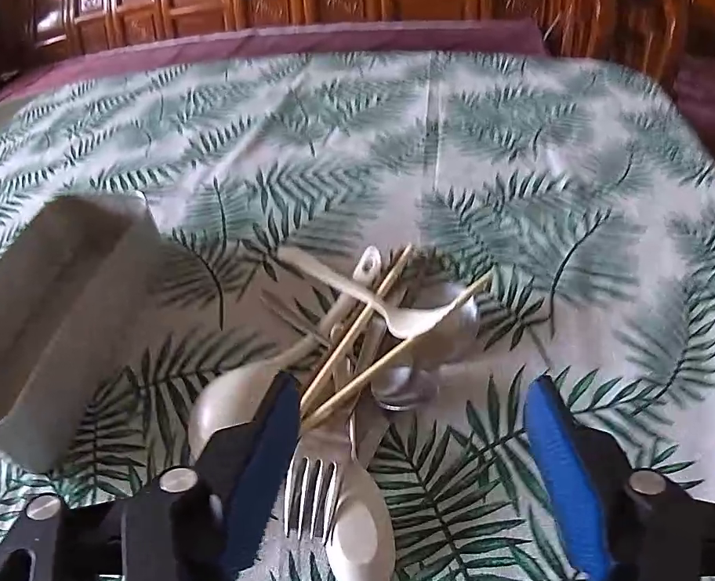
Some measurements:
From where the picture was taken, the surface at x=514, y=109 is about 49.1cm away.
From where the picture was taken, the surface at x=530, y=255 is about 32.9cm away.
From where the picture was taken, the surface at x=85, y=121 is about 61.0cm away.
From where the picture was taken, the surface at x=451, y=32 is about 103.7cm away.
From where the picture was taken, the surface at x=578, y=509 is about 7.7cm away.
